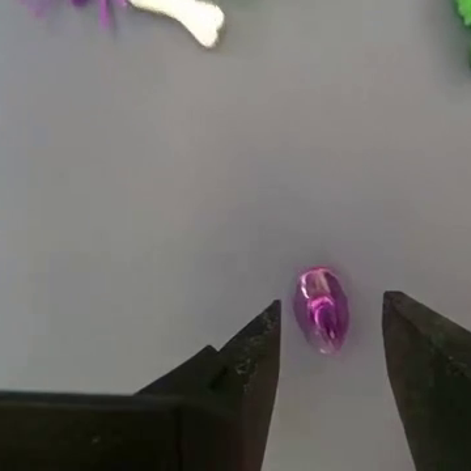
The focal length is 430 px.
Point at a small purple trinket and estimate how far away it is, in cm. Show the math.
Position in the image: (321, 302)
Edge pixels: (303, 272), (341, 347)
Size in the image = √((341 - 303)² + (347 - 272)²) = 84 px
Physical size ≈ 2.4 cm
Distance from the camera = focal length · physical size / size in the image = 430 · 2.4 / 84 = 12.3 cm
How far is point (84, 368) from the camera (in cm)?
11.5
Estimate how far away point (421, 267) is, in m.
0.117
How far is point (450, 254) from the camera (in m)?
0.118
